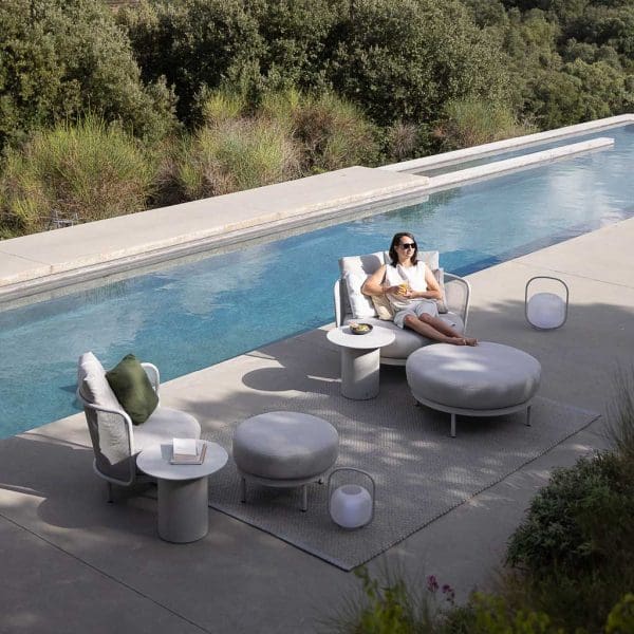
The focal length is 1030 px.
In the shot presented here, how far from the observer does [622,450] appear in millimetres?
5277

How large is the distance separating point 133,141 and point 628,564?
450 inches

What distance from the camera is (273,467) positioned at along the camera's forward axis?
220 inches

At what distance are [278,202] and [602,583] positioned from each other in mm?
9309

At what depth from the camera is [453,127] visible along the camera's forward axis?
18.3 meters

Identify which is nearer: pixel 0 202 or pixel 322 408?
pixel 322 408

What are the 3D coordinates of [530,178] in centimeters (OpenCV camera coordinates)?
(349, -227, 1673)

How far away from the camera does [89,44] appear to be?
14.6 m

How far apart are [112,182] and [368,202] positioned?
11.2 ft

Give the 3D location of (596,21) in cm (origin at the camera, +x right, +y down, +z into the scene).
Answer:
(806, -851, 2958)

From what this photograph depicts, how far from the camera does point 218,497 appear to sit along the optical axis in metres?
5.80

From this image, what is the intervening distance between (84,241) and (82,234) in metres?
0.36

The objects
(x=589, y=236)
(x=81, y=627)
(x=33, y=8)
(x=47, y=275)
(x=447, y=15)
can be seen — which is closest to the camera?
(x=81, y=627)

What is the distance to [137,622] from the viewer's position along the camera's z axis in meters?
4.60

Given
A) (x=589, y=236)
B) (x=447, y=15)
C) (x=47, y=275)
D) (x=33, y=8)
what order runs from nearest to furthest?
(x=47, y=275) → (x=589, y=236) → (x=33, y=8) → (x=447, y=15)

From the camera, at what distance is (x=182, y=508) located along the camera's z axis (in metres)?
5.23

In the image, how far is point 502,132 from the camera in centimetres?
1902

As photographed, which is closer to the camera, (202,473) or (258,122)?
(202,473)

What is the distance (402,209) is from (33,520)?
9.39 metres

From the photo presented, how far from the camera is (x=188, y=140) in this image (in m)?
14.8

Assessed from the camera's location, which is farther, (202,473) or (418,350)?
(418,350)

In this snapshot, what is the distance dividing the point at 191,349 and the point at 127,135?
6415mm

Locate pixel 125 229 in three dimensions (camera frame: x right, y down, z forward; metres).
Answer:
(-2.12, -0.96, 11.35)
